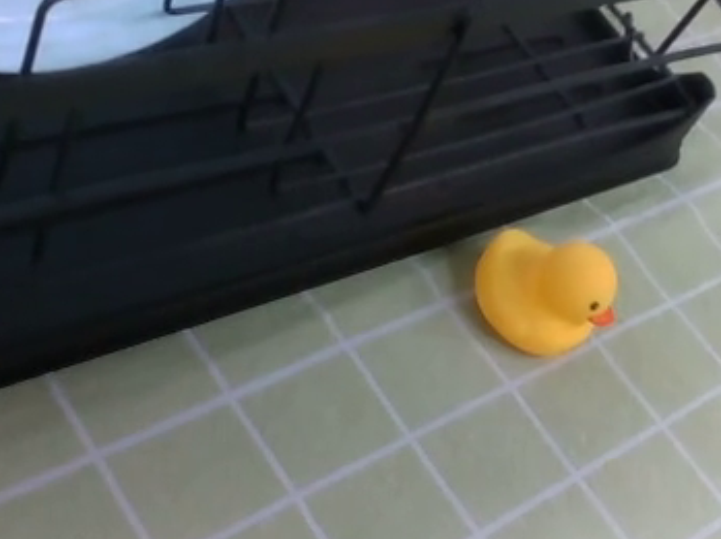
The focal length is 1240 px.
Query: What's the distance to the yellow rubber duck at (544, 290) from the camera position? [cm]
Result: 45.4 cm.
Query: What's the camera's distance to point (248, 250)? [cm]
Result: 42.8 cm.
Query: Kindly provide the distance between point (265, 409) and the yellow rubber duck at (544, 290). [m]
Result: 0.112 m.
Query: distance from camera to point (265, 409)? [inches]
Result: 16.4 in.
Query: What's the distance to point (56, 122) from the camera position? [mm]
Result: 446 mm.
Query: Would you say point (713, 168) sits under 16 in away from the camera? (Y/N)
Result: N.
